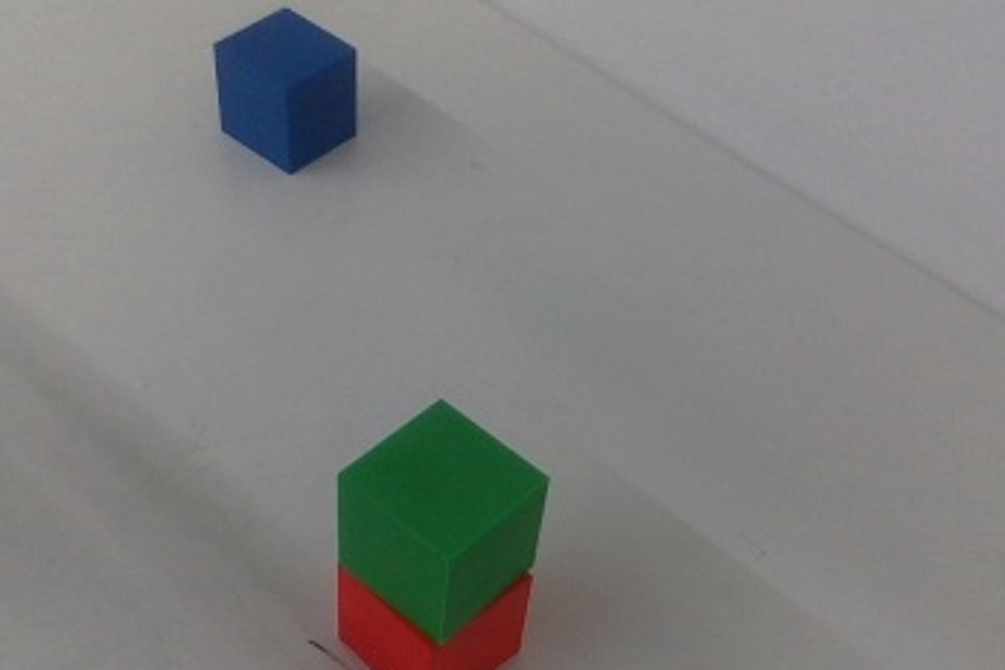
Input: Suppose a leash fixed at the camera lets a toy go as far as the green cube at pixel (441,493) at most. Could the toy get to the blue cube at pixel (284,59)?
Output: No
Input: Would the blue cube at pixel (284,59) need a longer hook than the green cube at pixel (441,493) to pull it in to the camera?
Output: Yes
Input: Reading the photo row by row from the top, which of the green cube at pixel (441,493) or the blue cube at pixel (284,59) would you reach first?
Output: The blue cube
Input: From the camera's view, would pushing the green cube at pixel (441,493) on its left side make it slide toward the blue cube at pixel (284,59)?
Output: No
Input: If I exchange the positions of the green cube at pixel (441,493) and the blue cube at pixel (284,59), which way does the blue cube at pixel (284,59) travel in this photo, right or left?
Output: Right
